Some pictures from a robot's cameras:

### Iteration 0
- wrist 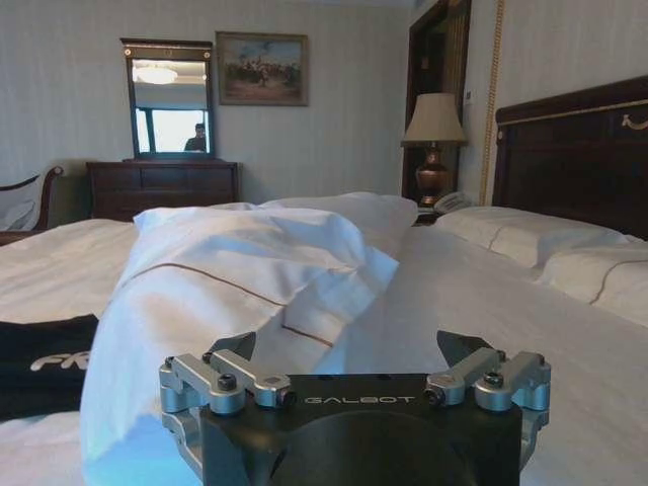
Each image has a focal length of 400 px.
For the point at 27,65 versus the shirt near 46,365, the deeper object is the point at 27,65.
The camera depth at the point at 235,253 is 0.42 m.

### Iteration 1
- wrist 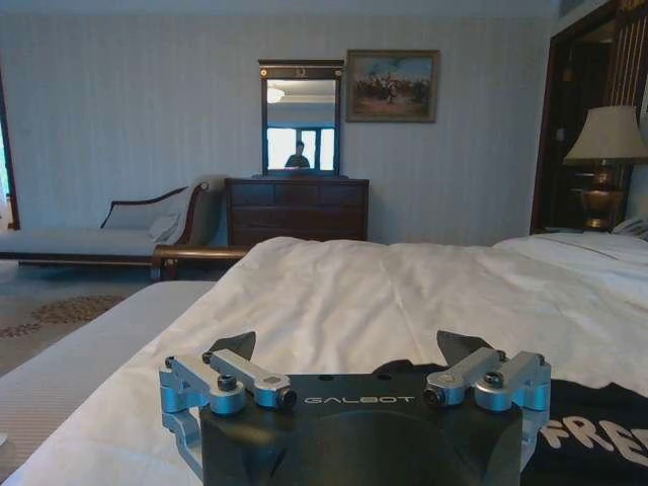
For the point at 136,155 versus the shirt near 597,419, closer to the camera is the shirt near 597,419.

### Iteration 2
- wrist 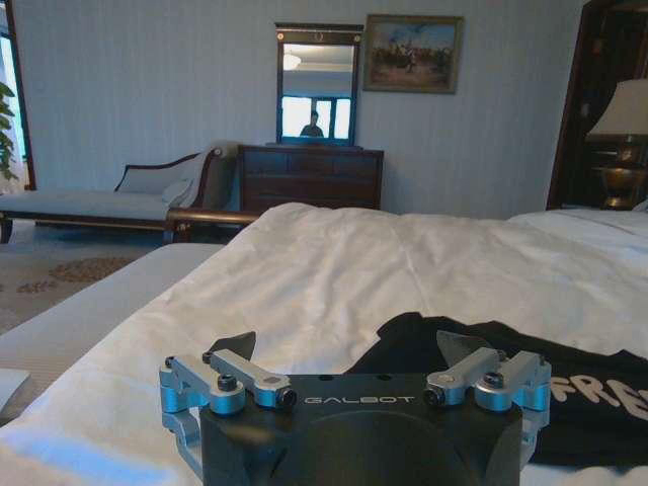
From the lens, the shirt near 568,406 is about 0.42 m away.
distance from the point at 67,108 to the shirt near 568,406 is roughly 4.46 m
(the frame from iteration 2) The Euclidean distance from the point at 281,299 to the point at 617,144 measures 2.57 m.
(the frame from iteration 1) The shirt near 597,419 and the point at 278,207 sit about 2.92 m from each other.
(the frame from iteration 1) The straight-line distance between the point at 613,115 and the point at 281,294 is 2.33 m.
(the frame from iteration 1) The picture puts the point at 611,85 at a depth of 2.63 m.
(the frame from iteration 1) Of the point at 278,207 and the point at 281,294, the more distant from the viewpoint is the point at 278,207.
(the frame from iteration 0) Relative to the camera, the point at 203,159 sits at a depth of 3.55 m.
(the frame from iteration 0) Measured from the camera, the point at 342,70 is 3.69 m away.
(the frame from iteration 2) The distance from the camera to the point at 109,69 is 3.57 m.
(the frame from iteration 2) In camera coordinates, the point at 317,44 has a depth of 3.41 m.
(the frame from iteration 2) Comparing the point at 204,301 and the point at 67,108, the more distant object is the point at 67,108.
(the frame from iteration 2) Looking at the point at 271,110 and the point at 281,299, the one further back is the point at 271,110.
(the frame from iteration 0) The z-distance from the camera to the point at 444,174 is 2.61 m.
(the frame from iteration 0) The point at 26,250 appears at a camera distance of 1.26 m.
